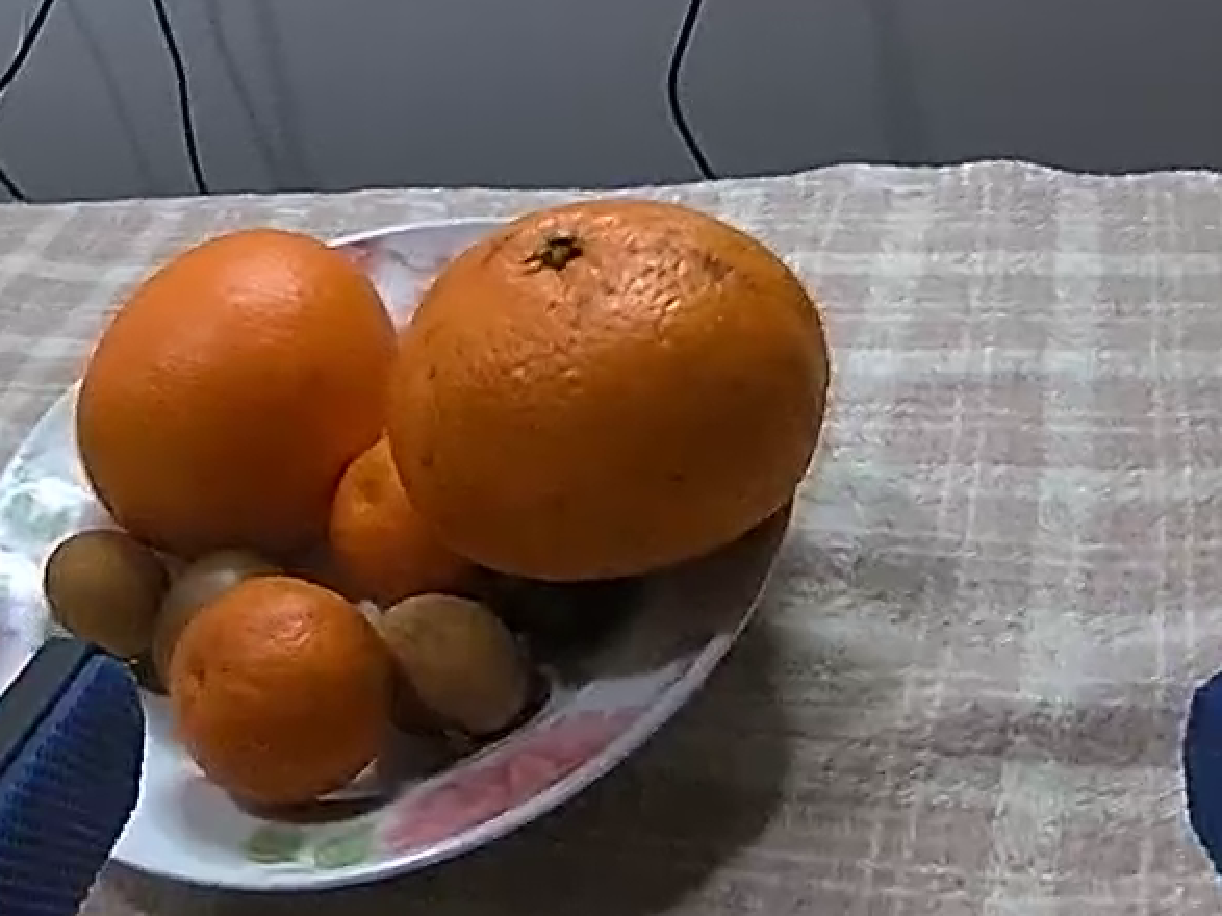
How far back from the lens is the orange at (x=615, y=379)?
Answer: I'd say 0.188 m.
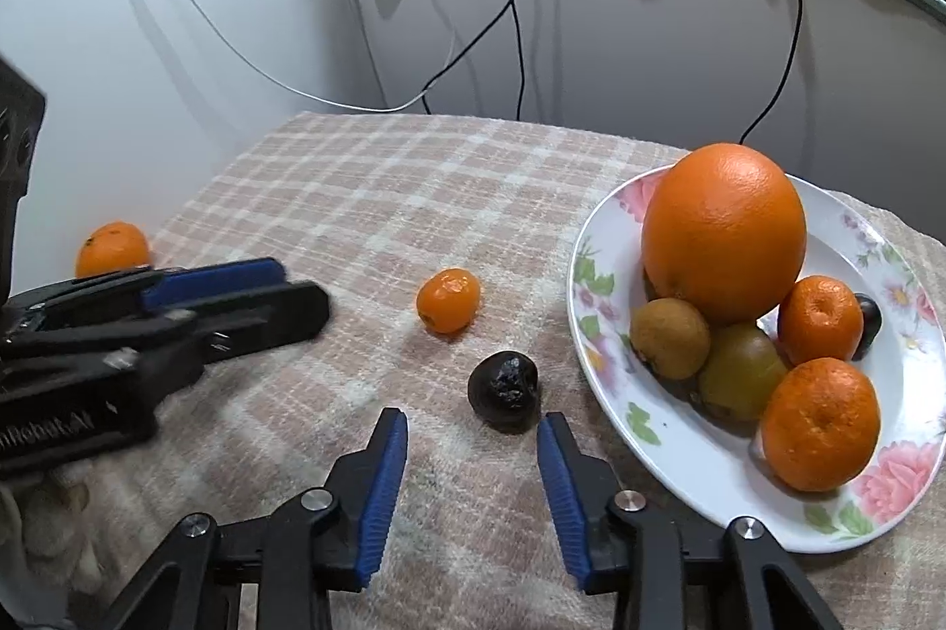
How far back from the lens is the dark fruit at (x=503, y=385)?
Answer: I'd say 0.136 m.
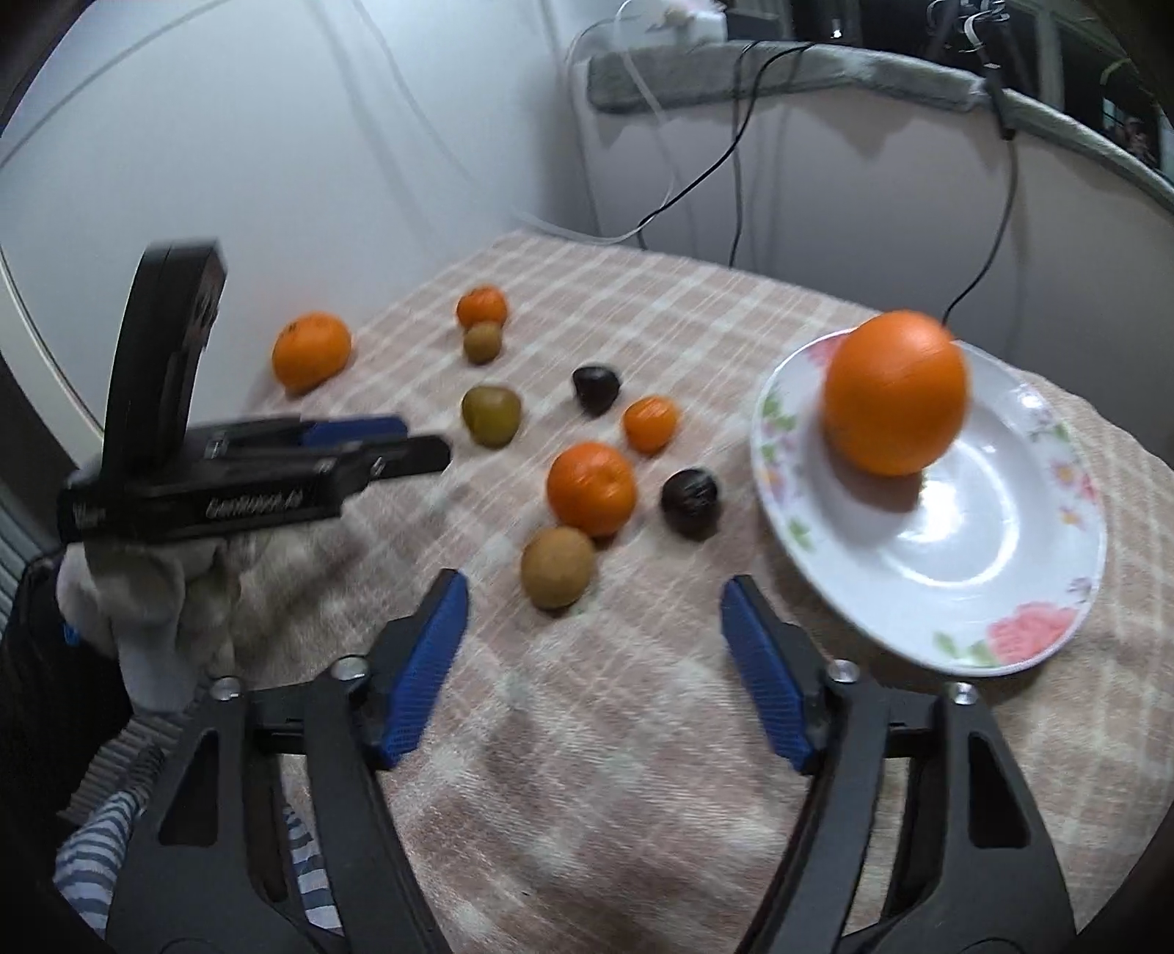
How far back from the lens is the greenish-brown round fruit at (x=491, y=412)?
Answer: I'd say 0.225 m.
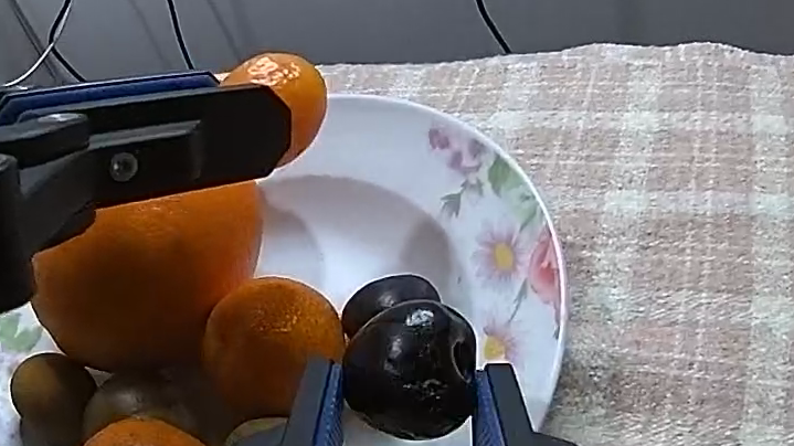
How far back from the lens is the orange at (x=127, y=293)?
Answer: I'd say 0.161 m.
